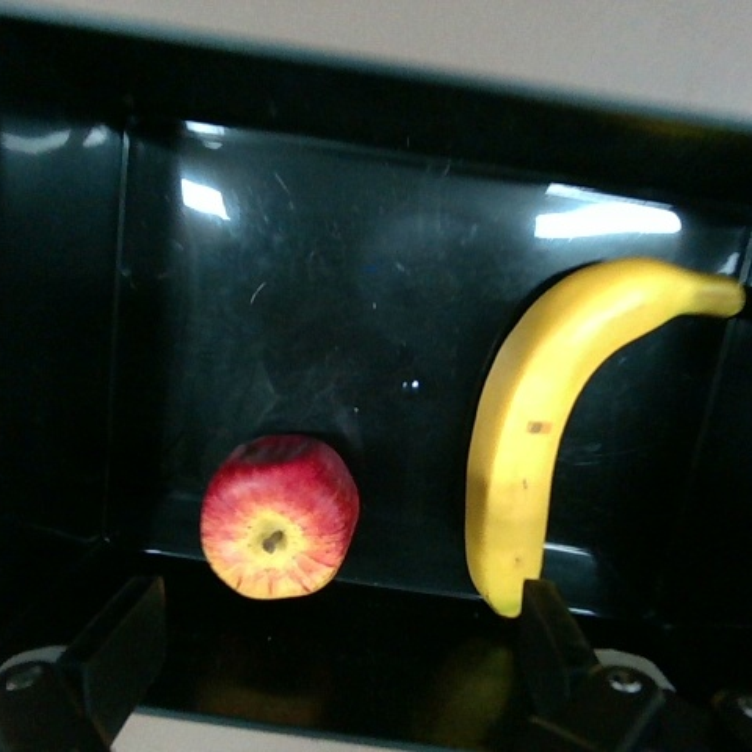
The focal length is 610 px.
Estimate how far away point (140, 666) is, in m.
0.136
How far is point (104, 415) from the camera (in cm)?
30.1
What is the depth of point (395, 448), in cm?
30.7
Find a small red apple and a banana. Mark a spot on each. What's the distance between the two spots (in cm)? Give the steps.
Small red apple: pixel (279, 505), depth ~ 24.8 cm
Banana: pixel (607, 304), depth ~ 25.4 cm
Gap in the image plane ~ 15.9 cm
Depth gap = 25.4 - 24.8 = 0.6 cm
Distance = sqrt(gap in the image plane**2 + depth gap**2) = sqrt(15.9**2 + 0.6**2) = 15.9 cm
